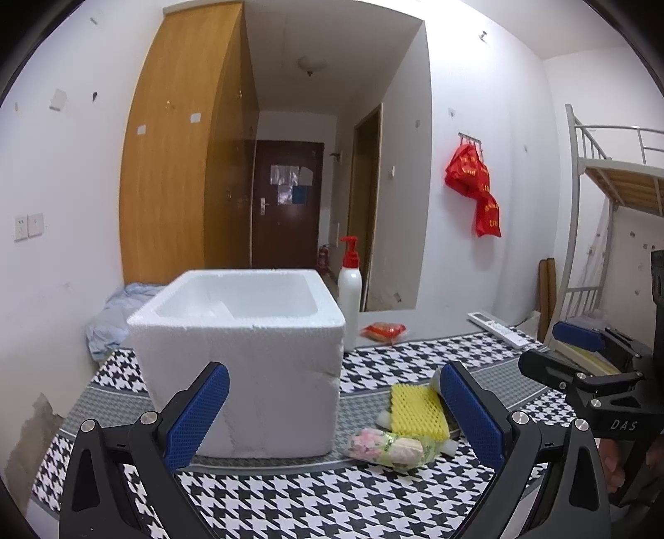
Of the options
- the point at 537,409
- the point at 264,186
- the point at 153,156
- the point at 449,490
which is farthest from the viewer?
the point at 264,186

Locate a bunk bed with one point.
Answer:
[614, 183]

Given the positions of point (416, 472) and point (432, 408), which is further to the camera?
point (432, 408)

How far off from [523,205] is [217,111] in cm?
224.6

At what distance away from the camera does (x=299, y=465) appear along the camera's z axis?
0.709ft

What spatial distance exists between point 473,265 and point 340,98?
2.739 metres

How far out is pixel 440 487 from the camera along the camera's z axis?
18.3cm

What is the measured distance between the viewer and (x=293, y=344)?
18.0 cm

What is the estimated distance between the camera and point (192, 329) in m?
0.160

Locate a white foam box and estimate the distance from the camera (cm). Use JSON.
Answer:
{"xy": [249, 353], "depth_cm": 17.5}

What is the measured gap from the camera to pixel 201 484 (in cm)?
17.0

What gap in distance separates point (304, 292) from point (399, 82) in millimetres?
2102

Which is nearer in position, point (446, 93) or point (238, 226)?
point (446, 93)

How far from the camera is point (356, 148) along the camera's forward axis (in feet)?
8.389

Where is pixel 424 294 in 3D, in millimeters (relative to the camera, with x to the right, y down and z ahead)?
(562, 36, 1522)

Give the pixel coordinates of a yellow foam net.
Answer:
(417, 409)

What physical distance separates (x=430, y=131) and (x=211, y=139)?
127.2 cm

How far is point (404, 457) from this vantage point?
7.84 inches

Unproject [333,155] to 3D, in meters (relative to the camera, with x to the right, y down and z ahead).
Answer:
(0.000, -1.887, 3.289)

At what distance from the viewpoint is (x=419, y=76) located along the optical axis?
1215 millimetres
